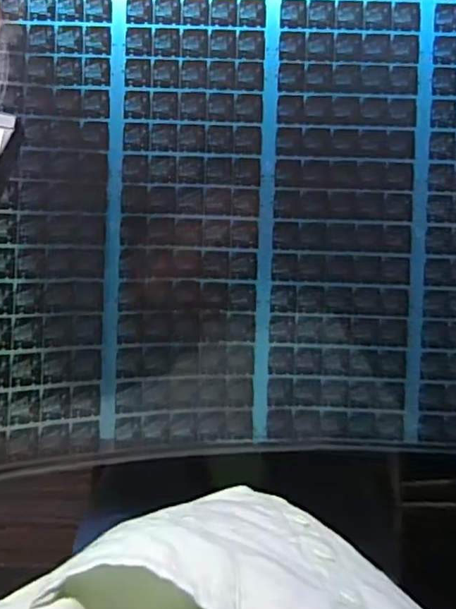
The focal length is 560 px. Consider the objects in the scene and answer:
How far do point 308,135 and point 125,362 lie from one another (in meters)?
0.257

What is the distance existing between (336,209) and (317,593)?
0.298 m

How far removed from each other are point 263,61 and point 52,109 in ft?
0.634

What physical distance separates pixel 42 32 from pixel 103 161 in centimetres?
12.8

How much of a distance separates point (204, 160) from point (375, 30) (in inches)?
7.50

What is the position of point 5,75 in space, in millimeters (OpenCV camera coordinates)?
(-196, -202, 450)

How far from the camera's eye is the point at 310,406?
553mm

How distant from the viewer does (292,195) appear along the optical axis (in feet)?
1.647

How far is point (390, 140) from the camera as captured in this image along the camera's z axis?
0.491 m

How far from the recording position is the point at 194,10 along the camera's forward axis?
449 mm

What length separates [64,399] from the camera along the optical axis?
0.492 m

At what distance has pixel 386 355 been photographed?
54.5cm

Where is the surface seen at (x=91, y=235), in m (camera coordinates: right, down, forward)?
(-0.121, -0.066, 0.490)

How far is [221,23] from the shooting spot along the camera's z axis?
0.454 m

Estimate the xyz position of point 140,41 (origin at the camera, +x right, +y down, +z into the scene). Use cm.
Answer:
(-7.7, -23.4, 45.5)

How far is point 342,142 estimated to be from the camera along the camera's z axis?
490 mm

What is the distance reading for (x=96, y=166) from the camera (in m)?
0.482
